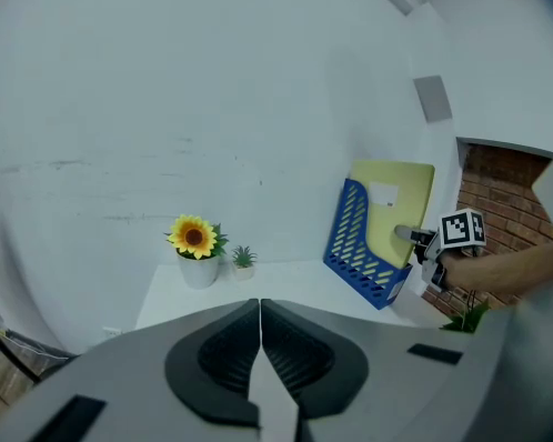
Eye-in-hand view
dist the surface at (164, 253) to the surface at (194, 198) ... 19 centimetres
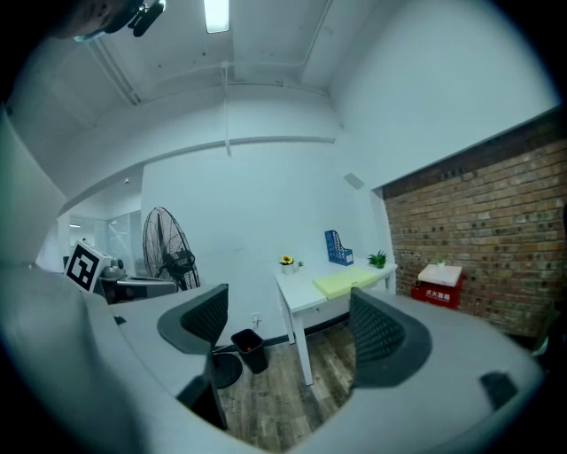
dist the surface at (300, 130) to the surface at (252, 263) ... 148 centimetres
